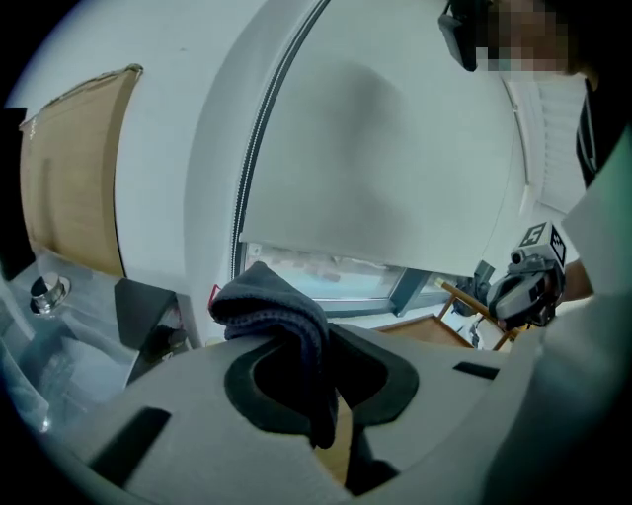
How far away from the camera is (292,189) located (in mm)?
338

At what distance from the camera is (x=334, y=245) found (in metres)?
0.427

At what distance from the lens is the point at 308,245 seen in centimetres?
40.5

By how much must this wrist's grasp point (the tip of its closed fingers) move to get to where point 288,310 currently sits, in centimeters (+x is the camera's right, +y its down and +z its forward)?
(-2.4, -1.7, -2.4)

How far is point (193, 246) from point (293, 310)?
16.6 cm

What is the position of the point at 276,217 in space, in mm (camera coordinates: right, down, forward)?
(-96, -80, 354)

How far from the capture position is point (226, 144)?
0.575ft

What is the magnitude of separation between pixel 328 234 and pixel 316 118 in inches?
11.60

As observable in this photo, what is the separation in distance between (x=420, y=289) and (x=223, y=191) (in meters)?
1.005

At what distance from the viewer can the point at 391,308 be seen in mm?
837

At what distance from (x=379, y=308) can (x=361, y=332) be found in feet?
2.762

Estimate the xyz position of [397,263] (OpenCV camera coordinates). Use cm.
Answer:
(31.5, 5.3, 53.5)

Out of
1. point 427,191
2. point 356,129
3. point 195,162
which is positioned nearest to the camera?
point 195,162

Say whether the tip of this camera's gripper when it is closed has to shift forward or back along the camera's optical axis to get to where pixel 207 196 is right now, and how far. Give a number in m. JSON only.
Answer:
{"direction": "forward", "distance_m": 0.063}

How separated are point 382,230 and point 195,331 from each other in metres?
0.519

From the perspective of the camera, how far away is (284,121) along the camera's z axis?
269 mm

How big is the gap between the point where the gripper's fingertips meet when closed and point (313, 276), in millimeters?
753

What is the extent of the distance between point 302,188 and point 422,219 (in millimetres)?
458

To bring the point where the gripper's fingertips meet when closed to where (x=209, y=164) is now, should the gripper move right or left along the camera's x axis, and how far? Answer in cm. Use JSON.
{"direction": "left", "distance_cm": 14.2}

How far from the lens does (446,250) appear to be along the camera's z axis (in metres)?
0.626

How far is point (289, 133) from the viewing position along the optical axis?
283mm

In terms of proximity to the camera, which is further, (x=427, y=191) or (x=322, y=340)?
(x=427, y=191)

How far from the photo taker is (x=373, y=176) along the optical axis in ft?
1.235

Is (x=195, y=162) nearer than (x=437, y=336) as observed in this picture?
Yes

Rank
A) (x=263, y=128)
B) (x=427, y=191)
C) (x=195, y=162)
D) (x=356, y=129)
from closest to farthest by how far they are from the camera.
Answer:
(x=195, y=162), (x=263, y=128), (x=356, y=129), (x=427, y=191)

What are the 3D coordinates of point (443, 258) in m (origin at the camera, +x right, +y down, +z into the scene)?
(0.674, 0.046, 0.645)

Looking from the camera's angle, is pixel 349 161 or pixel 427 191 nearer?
pixel 349 161
